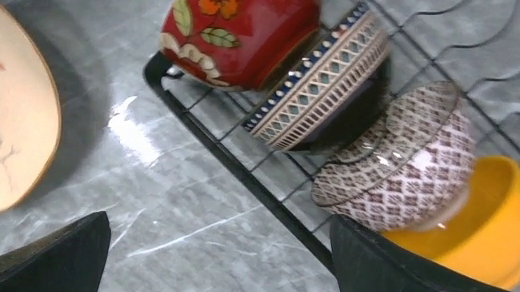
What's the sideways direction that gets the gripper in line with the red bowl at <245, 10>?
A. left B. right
B. right
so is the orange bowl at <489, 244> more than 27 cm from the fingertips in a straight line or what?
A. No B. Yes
A. No
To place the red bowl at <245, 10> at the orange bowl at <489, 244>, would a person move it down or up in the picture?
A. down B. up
A. down
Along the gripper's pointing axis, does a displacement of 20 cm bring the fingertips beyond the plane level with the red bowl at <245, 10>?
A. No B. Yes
B. Yes
